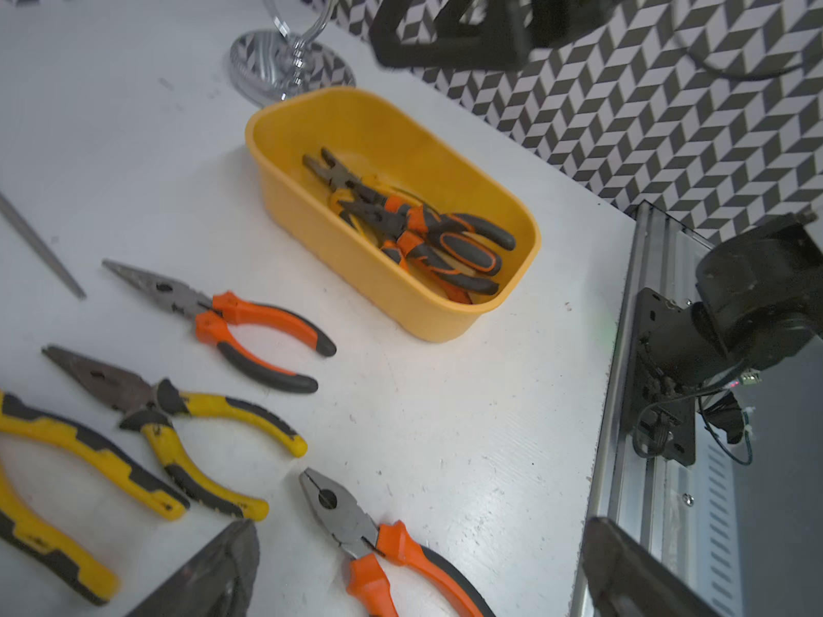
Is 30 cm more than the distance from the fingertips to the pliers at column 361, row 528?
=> yes
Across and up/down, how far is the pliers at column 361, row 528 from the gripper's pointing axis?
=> left by 2.5 cm / down by 9.9 cm
